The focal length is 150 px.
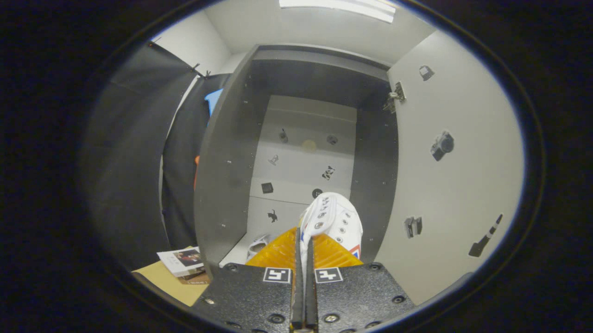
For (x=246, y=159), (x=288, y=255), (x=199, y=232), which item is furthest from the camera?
(x=246, y=159)

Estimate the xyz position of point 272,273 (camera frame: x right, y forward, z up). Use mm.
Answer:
(-16, 63, -69)

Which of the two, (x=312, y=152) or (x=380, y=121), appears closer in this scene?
(x=380, y=121)

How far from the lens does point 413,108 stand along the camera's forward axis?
18.5 centimetres

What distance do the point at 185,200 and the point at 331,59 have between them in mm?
982

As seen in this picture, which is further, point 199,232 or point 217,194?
point 217,194

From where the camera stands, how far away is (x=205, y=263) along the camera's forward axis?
0.611 ft

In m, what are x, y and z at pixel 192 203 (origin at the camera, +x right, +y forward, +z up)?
(-0.601, 0.642, -0.225)

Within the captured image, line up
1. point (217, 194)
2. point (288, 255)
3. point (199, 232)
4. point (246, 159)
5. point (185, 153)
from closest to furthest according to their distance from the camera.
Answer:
point (288, 255) → point (199, 232) → point (217, 194) → point (246, 159) → point (185, 153)

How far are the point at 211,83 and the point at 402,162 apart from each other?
1255 mm

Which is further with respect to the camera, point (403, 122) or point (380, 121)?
point (380, 121)

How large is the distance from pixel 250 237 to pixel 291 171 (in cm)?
30.0

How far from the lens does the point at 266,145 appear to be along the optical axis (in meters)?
0.491

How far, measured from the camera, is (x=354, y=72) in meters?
0.291

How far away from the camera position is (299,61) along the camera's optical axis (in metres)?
0.285

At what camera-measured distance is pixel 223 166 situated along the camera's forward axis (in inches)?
10.64

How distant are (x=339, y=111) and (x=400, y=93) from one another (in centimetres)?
31.4

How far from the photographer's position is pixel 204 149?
204 millimetres

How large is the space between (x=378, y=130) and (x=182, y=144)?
0.986 metres

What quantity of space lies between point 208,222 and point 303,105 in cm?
51.7

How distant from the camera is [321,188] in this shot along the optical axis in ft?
1.608

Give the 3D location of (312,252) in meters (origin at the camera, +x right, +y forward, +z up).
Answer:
(0.009, 0.096, -0.074)

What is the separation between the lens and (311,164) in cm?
49.6
